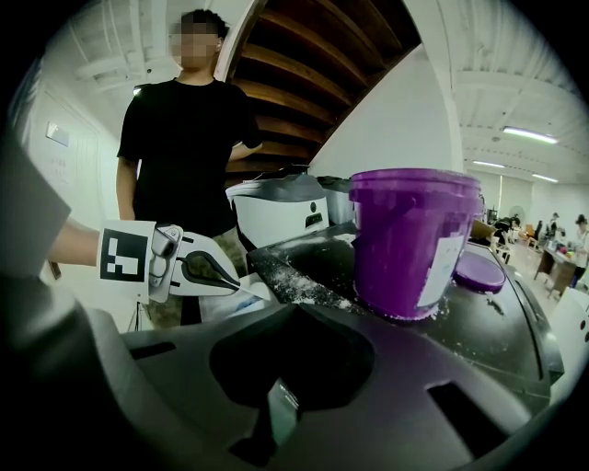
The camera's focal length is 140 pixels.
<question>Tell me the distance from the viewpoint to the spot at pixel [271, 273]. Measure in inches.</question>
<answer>It's roughly 10.3 inches from the lens.</answer>
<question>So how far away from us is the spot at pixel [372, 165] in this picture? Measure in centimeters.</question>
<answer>Maybe 123.6 centimeters.</answer>
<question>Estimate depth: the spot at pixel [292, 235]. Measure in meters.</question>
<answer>Maybe 0.625 meters.</answer>
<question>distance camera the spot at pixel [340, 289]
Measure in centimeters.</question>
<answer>About 20.8 centimeters from the camera.</answer>
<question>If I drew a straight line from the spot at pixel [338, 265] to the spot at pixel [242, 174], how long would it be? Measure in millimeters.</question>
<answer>Around 1824 millimeters, point to point.</answer>
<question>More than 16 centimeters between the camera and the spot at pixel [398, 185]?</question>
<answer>no</answer>
